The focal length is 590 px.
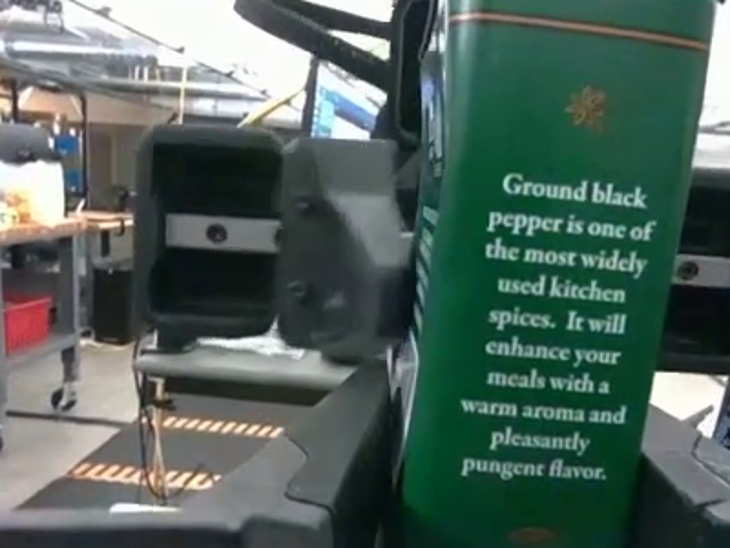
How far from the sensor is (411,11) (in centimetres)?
24.6

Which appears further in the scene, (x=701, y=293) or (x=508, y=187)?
(x=701, y=293)

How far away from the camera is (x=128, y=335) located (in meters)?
4.622

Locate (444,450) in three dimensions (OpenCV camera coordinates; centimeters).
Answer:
(0.9, 1.9, 6.3)

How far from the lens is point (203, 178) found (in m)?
0.185

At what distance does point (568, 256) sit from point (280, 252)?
0.113 meters

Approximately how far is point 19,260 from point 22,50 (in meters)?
2.182

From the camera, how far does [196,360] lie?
3.522 feet

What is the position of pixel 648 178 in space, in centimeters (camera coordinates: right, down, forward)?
(2.9, -1.0, 5.8)

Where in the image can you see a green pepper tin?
(564, 262)

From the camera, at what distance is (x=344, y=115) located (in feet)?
3.770

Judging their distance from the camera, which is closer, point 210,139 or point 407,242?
point 407,242

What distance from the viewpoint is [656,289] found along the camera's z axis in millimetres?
58

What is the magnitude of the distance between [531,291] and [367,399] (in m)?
0.037

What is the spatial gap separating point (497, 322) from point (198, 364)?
3.456 ft

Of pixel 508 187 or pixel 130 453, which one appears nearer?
pixel 508 187

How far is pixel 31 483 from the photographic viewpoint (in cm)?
254.0

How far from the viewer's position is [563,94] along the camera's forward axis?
0.059 meters
